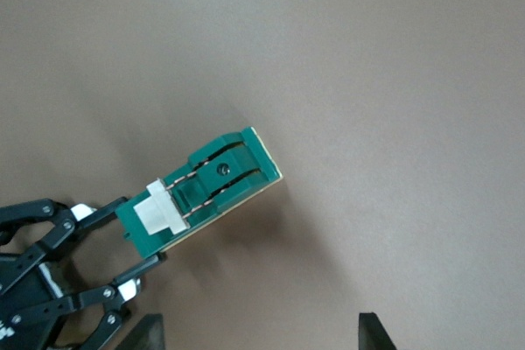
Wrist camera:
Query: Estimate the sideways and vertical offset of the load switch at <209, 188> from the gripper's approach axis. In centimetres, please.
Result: Left by 3.7 centimetres / up by 6.1 centimetres.
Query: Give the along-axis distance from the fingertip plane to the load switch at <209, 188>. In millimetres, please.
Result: 71 millimetres.
